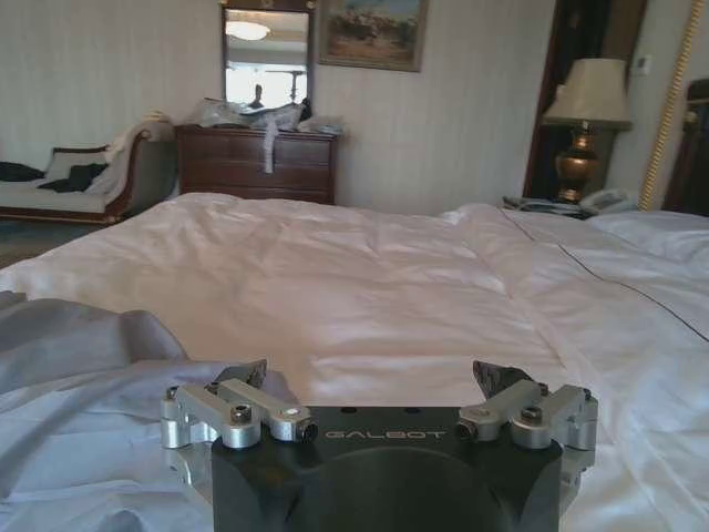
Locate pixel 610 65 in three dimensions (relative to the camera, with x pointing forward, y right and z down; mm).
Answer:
(2125, 1292, -1002)

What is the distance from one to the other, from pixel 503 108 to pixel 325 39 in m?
1.520

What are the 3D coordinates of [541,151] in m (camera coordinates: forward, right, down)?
(3.484, 1.546, -0.948)

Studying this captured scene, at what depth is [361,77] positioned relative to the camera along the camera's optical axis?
3437mm

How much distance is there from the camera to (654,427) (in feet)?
1.487

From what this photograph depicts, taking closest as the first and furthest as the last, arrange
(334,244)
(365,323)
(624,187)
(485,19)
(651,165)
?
(365,323) < (334,244) < (651,165) < (624,187) < (485,19)

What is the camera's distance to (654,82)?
211.6cm

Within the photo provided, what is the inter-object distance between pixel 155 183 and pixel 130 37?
1.190m

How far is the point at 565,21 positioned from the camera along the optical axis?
125.80 inches

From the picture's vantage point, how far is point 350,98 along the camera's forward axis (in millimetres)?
3487

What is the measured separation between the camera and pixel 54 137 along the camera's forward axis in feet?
11.762

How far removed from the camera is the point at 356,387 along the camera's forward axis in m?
0.548

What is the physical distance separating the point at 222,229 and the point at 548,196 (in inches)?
119.85

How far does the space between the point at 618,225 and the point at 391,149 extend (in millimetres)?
2279

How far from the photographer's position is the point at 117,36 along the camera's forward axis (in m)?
3.348

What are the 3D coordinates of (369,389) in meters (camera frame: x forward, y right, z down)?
(0.543, 0.025, 0.151)

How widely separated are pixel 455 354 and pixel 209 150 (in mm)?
2928

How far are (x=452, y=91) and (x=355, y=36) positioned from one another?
0.878 meters

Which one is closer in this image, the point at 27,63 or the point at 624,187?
the point at 624,187

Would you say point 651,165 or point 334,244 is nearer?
point 334,244

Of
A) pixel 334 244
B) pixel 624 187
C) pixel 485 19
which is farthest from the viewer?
pixel 485 19

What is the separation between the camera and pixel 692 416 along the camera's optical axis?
465 mm

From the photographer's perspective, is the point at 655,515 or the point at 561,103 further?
the point at 561,103
